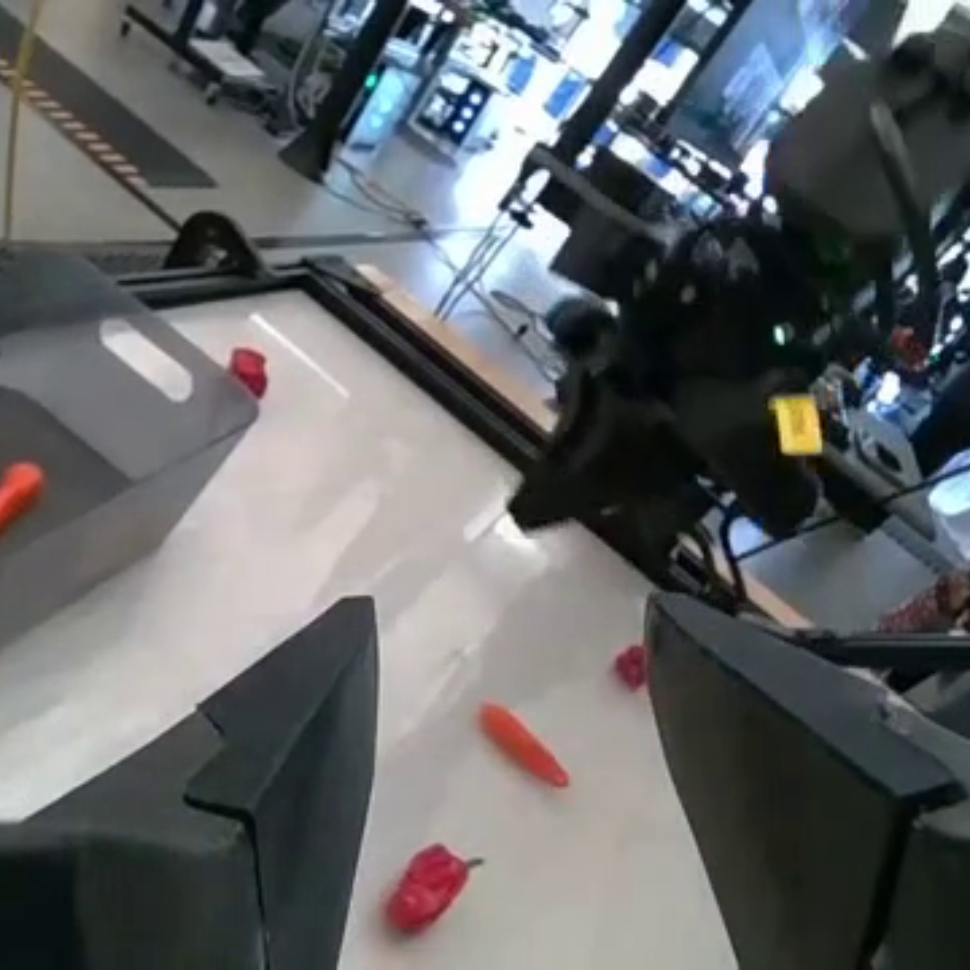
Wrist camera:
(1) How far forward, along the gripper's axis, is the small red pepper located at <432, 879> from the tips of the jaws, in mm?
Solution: ~170 mm
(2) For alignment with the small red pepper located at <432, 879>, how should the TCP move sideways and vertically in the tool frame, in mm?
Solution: 8 mm to the left, 201 mm down
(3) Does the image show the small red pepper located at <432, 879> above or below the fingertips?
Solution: below
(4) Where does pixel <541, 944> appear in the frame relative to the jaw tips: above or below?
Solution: below
